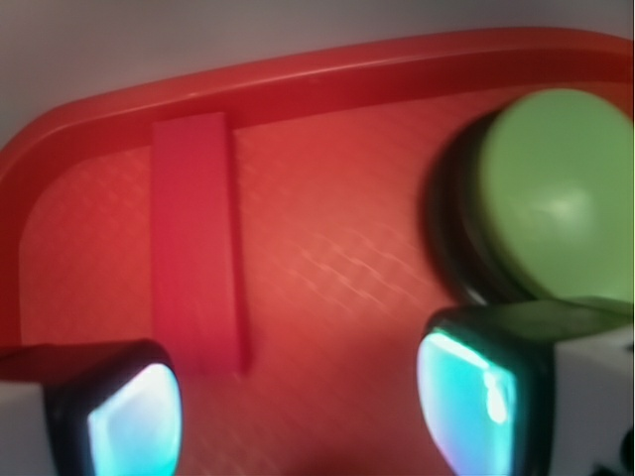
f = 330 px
Based on the photo, the length of the red bar block is estimated at 8.9 cm.
The real-world width of the red bar block is close to 2.9 cm.
From the viewpoint of this photo, the red bar block is 10.4 cm away.
